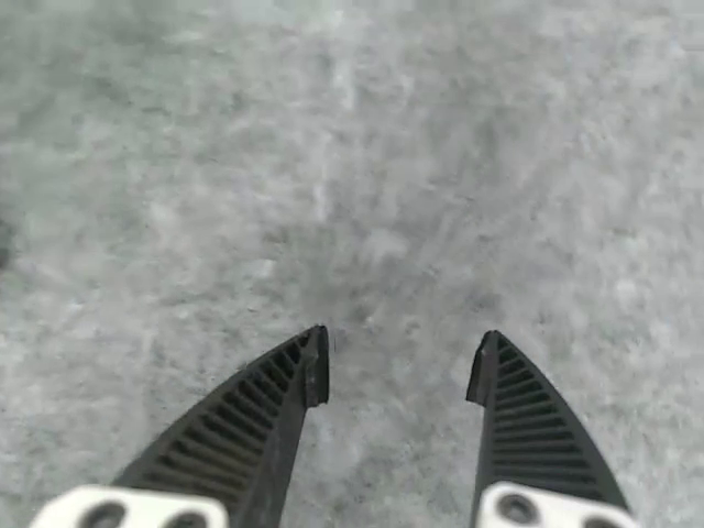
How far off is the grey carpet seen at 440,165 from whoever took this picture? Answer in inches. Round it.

About 6 inches

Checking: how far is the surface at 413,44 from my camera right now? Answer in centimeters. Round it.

About 15 centimeters

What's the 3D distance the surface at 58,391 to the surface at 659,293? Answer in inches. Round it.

About 7 inches

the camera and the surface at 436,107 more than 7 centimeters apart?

Yes

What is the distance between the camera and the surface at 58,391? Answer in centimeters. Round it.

About 13 centimeters

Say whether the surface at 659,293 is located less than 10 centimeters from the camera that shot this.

No

